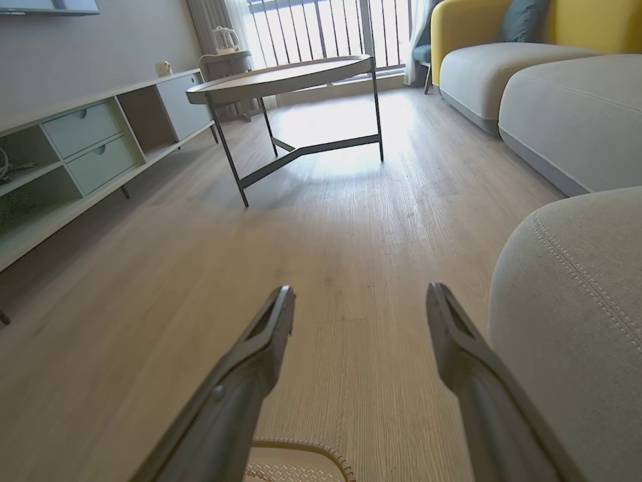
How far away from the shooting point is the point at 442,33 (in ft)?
7.222

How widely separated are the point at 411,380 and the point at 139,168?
1.618m

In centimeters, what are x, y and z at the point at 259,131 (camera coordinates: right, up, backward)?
(-47.1, 85.2, -263.3)

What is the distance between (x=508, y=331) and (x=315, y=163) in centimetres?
145.4

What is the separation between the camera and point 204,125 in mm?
2289

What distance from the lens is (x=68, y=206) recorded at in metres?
1.364

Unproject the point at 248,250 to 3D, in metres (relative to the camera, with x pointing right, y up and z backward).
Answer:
(-0.241, -0.031, -1.143)

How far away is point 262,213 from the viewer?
1.359m

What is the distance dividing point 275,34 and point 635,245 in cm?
352.3

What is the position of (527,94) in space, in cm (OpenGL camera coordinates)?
(72.5, 51.7, -108.2)

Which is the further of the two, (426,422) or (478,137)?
(478,137)

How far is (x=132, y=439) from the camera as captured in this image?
0.651 m

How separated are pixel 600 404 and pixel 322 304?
2.095 ft

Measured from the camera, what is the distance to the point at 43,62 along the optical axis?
1.549 meters

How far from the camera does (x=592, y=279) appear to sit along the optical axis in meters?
0.274

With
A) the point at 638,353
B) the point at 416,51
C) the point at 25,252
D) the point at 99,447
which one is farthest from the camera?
the point at 416,51

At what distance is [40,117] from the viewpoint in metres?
1.250

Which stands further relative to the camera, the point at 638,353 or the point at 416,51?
the point at 416,51

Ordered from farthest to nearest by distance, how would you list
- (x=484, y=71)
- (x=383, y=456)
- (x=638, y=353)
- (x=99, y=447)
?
(x=484, y=71) → (x=99, y=447) → (x=383, y=456) → (x=638, y=353)

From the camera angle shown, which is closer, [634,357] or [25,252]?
[634,357]

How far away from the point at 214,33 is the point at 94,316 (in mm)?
2291

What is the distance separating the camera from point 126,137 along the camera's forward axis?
1642mm

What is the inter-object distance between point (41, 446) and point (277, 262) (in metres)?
0.648
